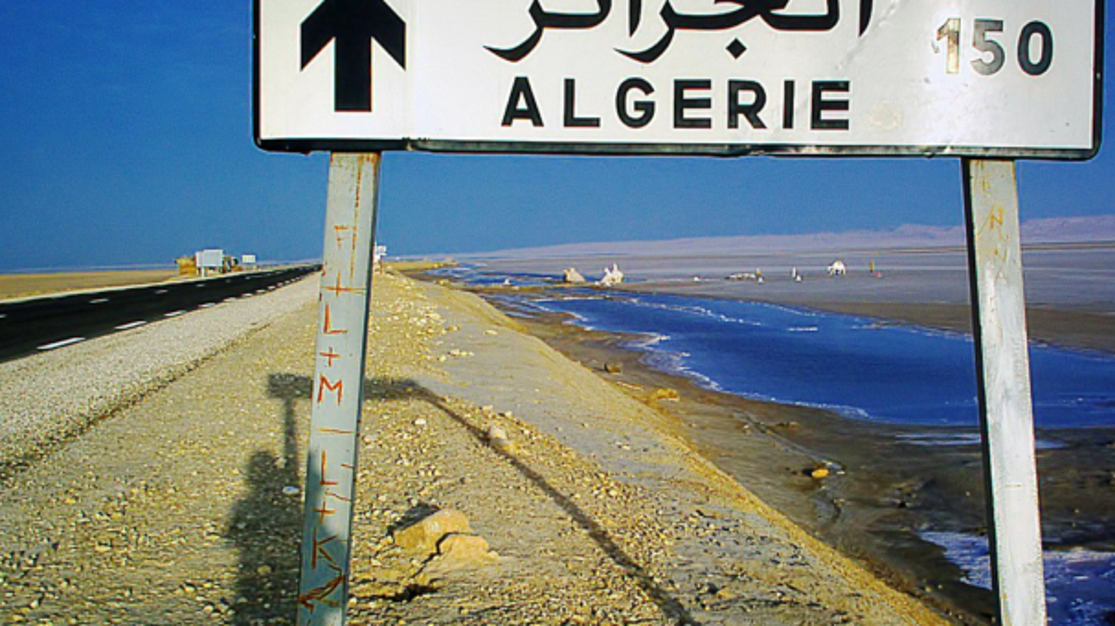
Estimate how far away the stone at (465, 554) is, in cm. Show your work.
Edges: (423, 568), (499, 559)
True size ≈ 37.8 cm
Size in pixels = √((499 − 423)² + (568 − 559)²) = 77 px
Focal length ≈ 920 px
Distance from the camera = focal length × true size ÷ size in pixels = 920 × 37.8 ÷ 77 = 451.6 cm
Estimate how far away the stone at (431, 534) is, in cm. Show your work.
Edges: (397, 547), (465, 515)
True size ≈ 38.6 cm
Size in pixels = √((465 − 397)² + (547 − 515)²) = 75 px
Distance from the camera = focal length × true size ÷ size in pixels = 920 × 38.6 ÷ 75 = 473.5 cm
